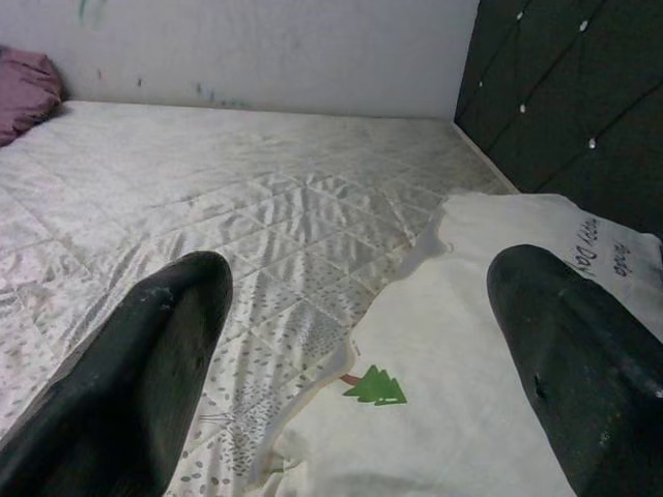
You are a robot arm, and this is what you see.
[request] what depth is point (452, 143) at
Answer in meters.
[reply] The camera sees point (452, 143) at a depth of 1.166 m.
[request] Can you measure point (452, 143) to point (323, 240) (meters)?
[reply] As the crow flies, point (452, 143) to point (323, 240) is 0.629 m.
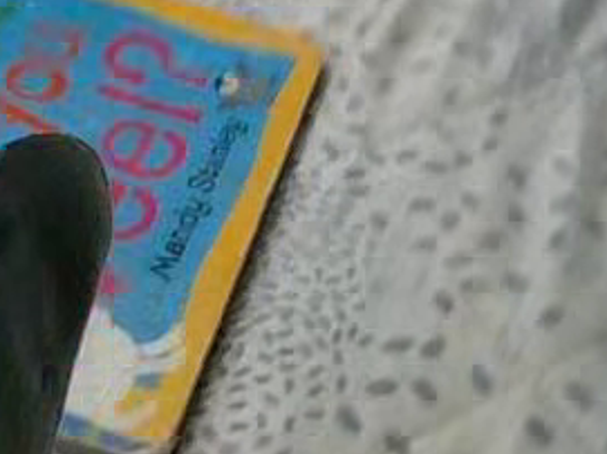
[request] what depth is point (599, 363) at
Answer in meters.
[reply] The camera sees point (599, 363) at a depth of 0.266 m.
[request] Can you measure point (238, 441) to point (108, 325) (meters)?
[reply] As the crow flies, point (238, 441) to point (108, 325) is 0.048 m.
